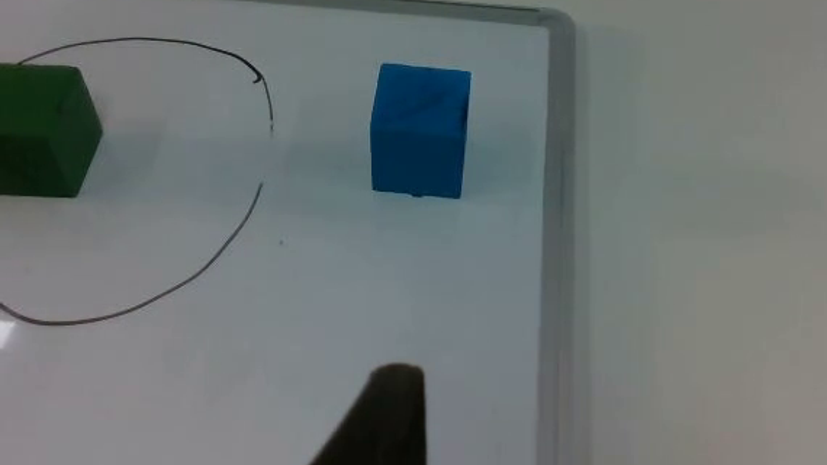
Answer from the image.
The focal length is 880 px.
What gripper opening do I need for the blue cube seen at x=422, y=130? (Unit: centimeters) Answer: 4.9
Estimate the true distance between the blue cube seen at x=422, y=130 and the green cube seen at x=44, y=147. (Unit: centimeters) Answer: 18.6
